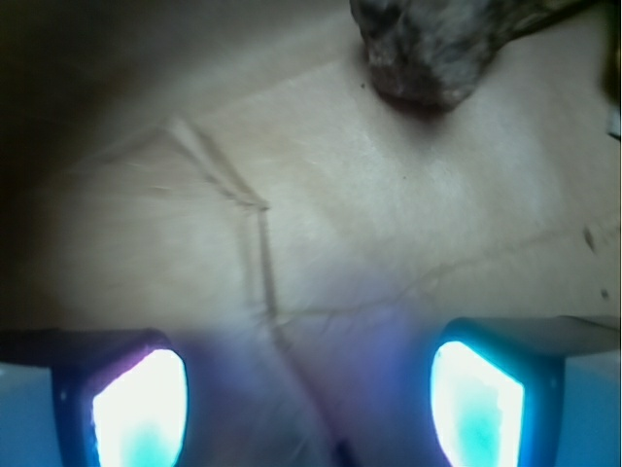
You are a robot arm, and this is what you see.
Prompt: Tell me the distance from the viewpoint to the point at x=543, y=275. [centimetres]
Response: 7.4

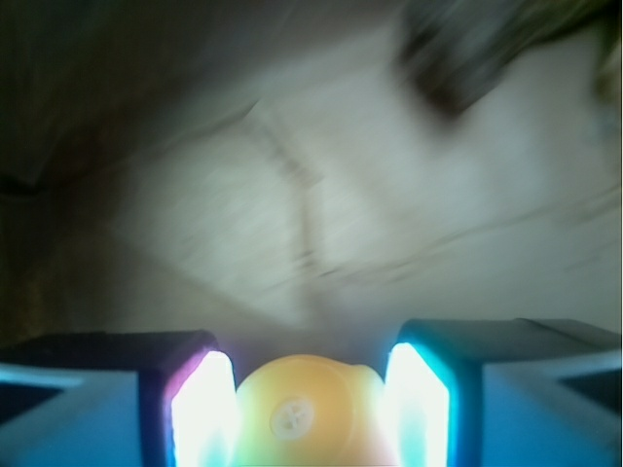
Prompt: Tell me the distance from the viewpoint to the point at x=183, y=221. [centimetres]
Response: 11.5

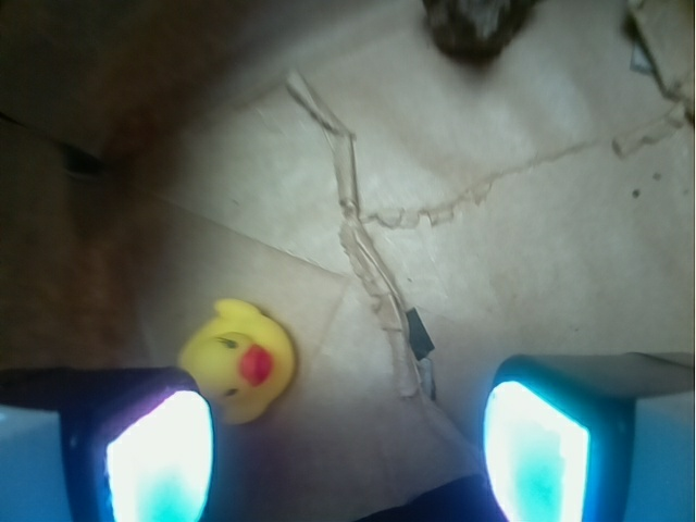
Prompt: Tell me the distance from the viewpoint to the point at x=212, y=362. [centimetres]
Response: 10.8

